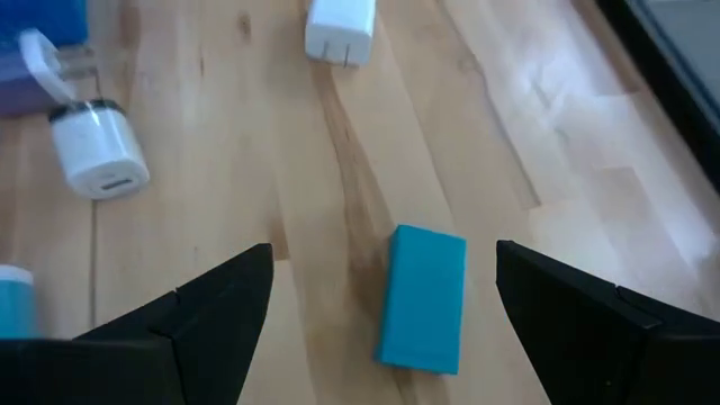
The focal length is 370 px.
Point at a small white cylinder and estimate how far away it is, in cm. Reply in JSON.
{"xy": [99, 152], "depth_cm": 15.8}
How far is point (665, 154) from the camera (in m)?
0.248
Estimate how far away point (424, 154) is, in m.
0.220
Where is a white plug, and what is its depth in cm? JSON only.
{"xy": [339, 28], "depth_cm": 20.9}
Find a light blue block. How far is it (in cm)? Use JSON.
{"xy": [424, 297], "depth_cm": 17.2}
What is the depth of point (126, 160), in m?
0.162
